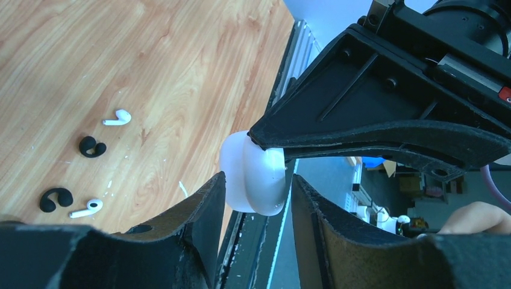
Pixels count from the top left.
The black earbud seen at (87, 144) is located 23.4 centimetres from the end effector's fingertips.
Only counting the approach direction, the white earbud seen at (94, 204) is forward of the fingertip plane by 5.2 centimetres.
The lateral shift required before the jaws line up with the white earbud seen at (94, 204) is 18.6 centimetres to the left.
